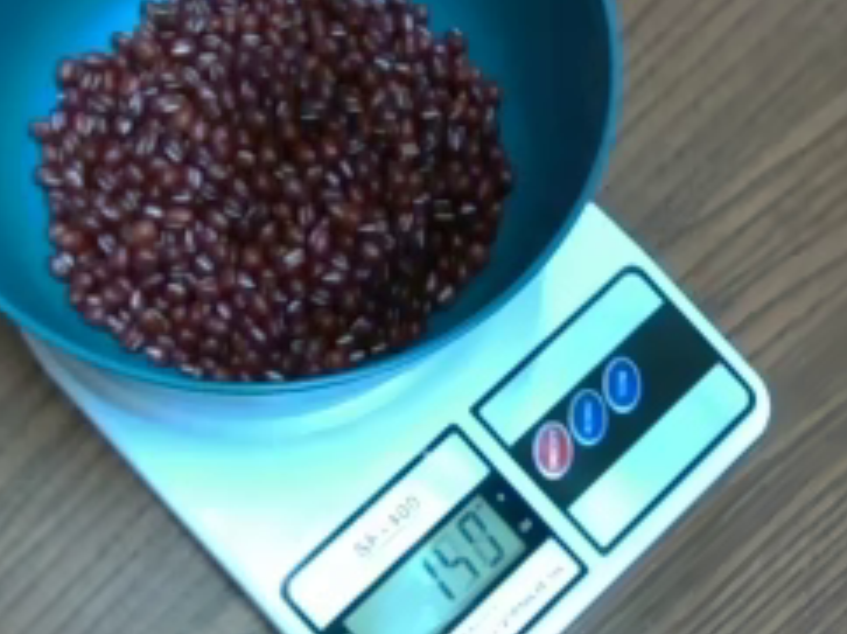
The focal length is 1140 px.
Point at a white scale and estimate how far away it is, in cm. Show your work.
Pixel: (421, 506)
Edges: (222, 563), (607, 222)
Span in the image = √((607 - 222)² + (563 - 222)²) = 514 px
Real span ≈ 14.9 cm
Distance = focal length × real span / span in the image = 1140 × 14.9 / 514 = 33.0 cm
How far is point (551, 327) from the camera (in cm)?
32.6
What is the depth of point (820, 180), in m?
0.368
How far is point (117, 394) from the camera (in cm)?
30.8
